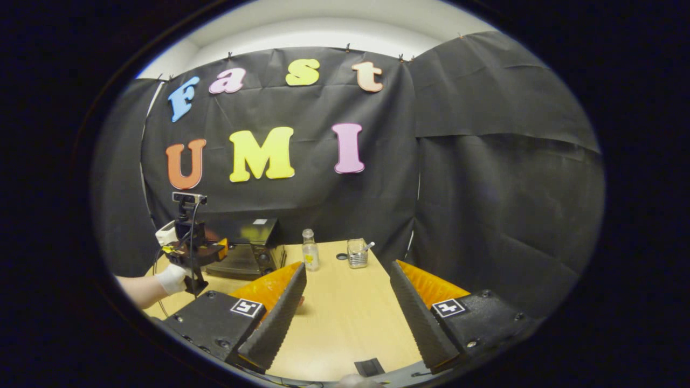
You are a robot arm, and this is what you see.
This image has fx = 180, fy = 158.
the small dark disc seen at (342, 257)–the bare tabletop seen at (345, 318) distance:
0.340 metres
Euclidean distance the bottle seen at (308, 248) to the oven seen at (253, 245):
0.201 metres
camera range to the bare tabletop seen at (345, 318):
0.375 metres
which farther the oven seen at (253, 245) vs the bottle seen at (308, 248):
The bottle
more remote of pixel (285, 224) and pixel (349, 300):
Pixel (285, 224)
measured depth of the small dark disc seen at (342, 257):
0.701 metres
